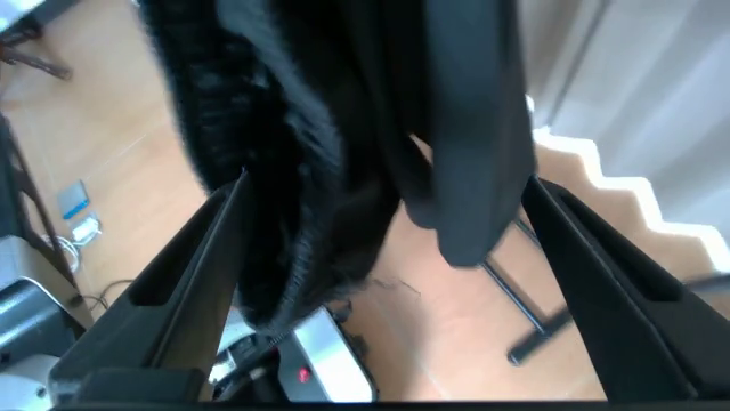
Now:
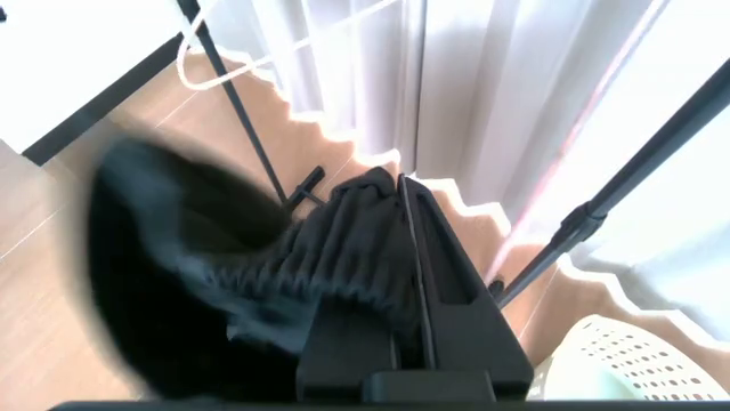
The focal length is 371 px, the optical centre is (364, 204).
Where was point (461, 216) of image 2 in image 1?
[596, 184]
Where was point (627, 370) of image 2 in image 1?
out of view
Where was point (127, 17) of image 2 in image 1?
out of view
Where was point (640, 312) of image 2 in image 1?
out of view
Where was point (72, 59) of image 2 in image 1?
out of view
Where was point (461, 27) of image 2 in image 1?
out of view
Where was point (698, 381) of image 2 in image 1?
out of view
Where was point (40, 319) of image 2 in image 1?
[170, 196]
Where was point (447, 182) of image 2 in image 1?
[590, 141]
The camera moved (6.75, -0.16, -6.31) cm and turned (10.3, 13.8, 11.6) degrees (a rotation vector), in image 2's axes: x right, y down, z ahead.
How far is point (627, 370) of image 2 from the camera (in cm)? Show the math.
In image 1: out of view, so can't triangulate
Depth ~ 94.6 cm
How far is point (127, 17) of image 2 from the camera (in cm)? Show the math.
In image 1: out of view, so can't triangulate
Depth ~ 150.9 cm
